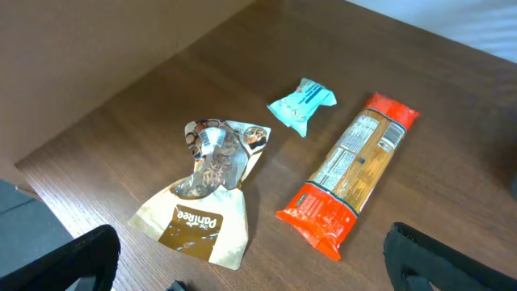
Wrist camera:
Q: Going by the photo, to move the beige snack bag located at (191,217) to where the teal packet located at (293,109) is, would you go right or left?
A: Right.
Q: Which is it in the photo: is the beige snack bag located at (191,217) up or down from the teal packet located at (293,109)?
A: Down.
